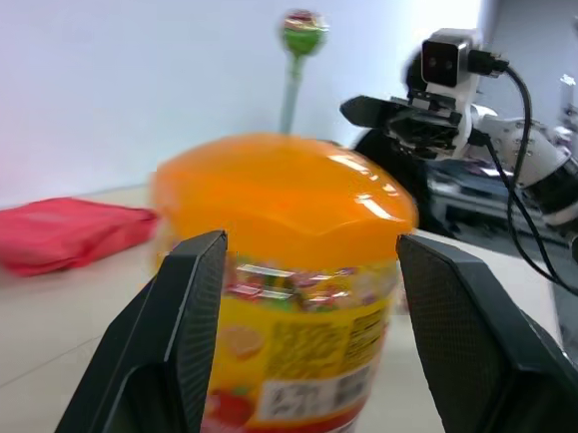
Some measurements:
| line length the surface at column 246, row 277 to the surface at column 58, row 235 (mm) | 378 |
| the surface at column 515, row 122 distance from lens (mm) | 398 |
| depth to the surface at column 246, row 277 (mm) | 155 |
